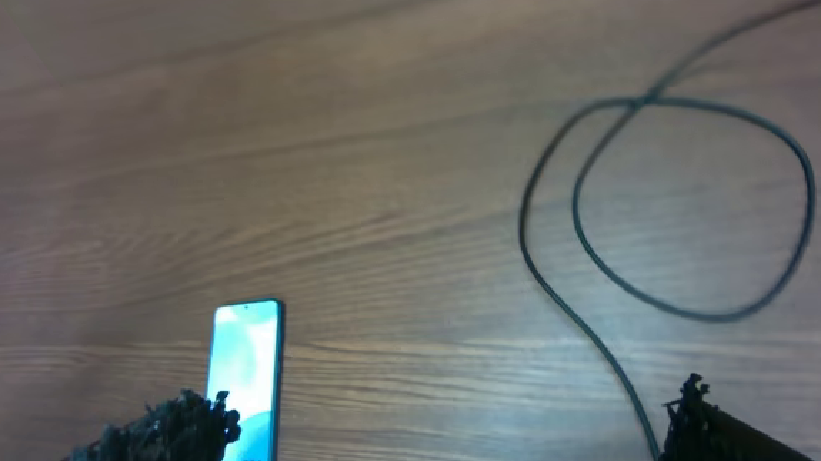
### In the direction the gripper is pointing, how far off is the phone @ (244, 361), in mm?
270 mm.

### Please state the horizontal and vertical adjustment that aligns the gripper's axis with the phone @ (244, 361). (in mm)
189 mm left and 198 mm down.

